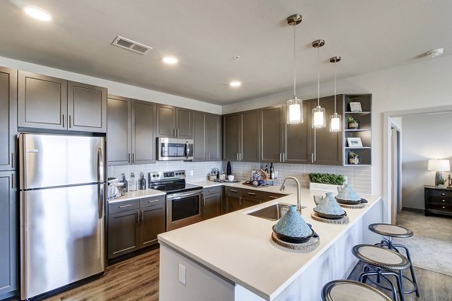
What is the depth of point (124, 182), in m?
3.334
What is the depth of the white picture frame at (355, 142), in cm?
309.0
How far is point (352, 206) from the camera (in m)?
2.287
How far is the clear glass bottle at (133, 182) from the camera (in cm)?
347.3
